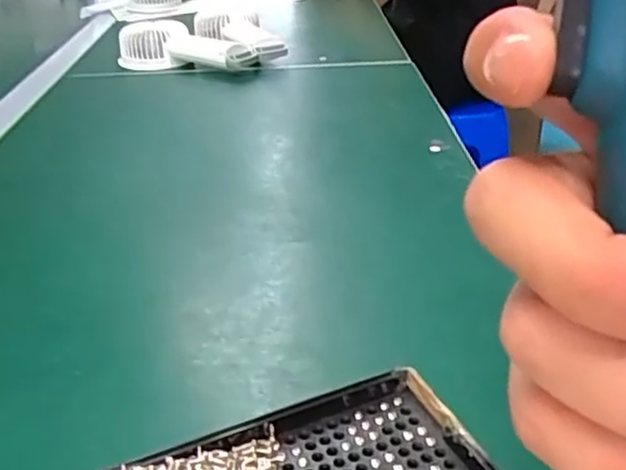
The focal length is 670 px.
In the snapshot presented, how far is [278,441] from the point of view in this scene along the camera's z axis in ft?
0.858

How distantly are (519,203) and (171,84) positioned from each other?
0.627m

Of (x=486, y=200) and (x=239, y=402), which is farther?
(x=239, y=402)

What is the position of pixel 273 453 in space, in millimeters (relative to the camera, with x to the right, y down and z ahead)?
(-15, 82, 254)

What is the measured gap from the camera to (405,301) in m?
0.360

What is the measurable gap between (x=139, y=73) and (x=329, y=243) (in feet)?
1.381

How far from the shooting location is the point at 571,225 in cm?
12.1

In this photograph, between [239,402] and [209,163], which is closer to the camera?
[239,402]

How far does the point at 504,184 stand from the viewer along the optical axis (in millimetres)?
133

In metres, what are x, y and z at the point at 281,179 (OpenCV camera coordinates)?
(-0.023, -0.042, 0.502)

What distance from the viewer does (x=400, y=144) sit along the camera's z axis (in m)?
0.557

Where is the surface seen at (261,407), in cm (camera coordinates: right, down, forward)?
(-2.3, 7.6, 29.8)

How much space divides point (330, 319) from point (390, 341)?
3.8cm

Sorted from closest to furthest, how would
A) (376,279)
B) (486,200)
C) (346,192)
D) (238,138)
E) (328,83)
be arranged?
(486,200) < (376,279) < (346,192) < (238,138) < (328,83)

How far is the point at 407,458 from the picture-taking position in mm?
254

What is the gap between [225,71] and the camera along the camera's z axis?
713 mm

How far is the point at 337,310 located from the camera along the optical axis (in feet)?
1.177

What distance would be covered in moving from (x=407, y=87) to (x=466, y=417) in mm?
497

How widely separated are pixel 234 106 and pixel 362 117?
0.401 feet

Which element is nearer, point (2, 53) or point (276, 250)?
point (276, 250)

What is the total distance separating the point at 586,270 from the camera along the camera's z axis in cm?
11.7

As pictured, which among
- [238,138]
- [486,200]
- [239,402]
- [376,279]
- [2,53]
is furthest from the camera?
[2,53]

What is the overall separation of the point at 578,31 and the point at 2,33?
1.851 metres
